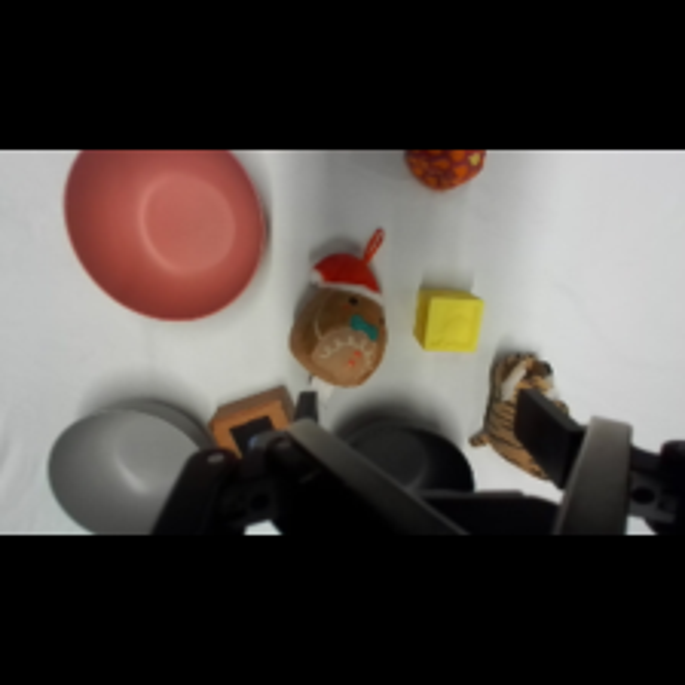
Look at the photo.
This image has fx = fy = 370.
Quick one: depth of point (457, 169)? 336 millimeters
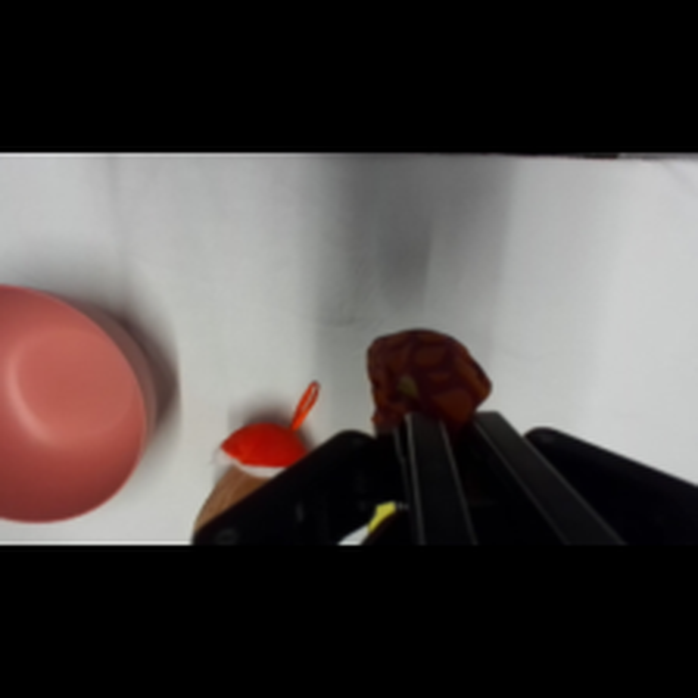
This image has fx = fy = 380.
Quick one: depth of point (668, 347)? 323 millimeters
